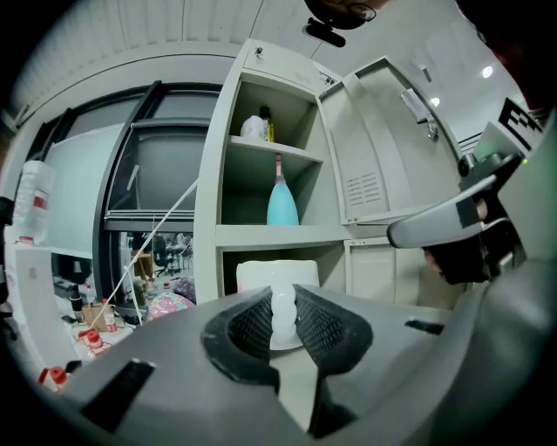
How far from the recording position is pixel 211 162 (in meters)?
0.18

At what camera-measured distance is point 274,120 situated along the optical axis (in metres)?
0.43

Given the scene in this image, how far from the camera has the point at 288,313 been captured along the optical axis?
10.3 cm

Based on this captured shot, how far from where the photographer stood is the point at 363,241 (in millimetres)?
231

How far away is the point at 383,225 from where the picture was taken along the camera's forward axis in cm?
22.4

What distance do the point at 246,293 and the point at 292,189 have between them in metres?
0.47

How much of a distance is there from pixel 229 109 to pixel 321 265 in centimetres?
44.2

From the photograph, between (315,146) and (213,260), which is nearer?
(213,260)

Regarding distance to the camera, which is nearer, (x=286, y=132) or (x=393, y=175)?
(x=393, y=175)

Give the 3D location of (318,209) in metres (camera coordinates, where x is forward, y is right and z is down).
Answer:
(0.377, 0.118, -0.039)

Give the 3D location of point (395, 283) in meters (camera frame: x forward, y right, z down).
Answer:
(0.179, 0.209, 0.109)

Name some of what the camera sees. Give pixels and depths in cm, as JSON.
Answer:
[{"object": "teal spray bottle", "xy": [283, 207], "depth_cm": 32.4}, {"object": "shelf", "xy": [268, 235], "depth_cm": 20.0}]

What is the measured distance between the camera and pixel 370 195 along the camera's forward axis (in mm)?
232

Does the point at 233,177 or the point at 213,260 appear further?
the point at 233,177

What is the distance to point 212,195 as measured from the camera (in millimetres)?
176

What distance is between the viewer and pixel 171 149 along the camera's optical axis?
85.7cm

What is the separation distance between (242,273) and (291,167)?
355mm

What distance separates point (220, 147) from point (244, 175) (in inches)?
9.62
